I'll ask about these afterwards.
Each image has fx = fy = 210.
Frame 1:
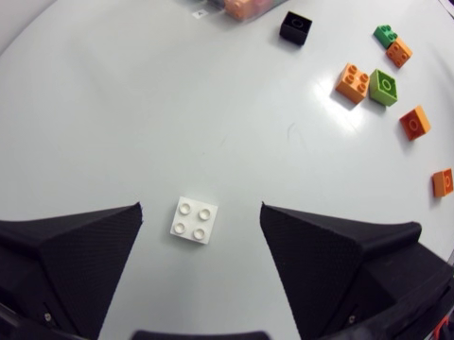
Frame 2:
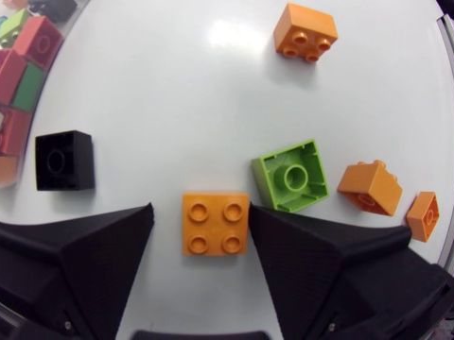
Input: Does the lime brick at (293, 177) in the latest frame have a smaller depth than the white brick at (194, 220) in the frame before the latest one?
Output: yes
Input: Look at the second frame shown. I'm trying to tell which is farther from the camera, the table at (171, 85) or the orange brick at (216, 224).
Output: the table
